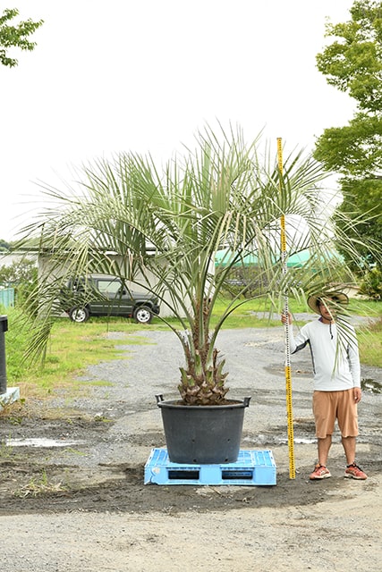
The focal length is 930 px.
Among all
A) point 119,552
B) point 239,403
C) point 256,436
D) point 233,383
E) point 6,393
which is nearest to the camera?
point 119,552

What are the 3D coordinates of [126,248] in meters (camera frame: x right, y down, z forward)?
(-0.62, -0.36, 8.88)

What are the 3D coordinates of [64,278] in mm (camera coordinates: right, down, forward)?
(-1158, -70, 8500)

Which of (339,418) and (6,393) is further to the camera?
(6,393)

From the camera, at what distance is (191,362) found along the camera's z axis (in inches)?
346

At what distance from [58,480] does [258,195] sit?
3.16 metres

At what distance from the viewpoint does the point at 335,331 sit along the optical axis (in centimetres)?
855

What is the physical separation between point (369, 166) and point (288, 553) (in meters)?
23.4

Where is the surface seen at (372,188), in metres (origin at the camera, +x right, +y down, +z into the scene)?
(5.39, -2.91, 27.47)

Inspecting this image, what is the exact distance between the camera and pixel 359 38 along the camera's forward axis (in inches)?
1145

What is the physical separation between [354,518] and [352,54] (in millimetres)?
23239

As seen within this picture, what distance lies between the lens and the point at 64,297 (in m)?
9.02

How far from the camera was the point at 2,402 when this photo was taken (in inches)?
486

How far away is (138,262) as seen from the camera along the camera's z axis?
29.0 feet

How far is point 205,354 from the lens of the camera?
8758 millimetres

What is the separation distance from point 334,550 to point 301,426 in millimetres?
5345

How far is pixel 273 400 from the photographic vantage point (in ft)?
45.2

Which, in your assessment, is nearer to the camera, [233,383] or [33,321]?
[33,321]

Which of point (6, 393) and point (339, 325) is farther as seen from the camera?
point (6, 393)

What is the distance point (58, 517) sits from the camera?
272 inches

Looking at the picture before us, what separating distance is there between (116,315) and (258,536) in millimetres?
30962

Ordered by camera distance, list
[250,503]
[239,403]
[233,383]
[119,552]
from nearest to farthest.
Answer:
[119,552]
[250,503]
[239,403]
[233,383]

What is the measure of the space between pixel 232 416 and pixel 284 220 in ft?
6.12
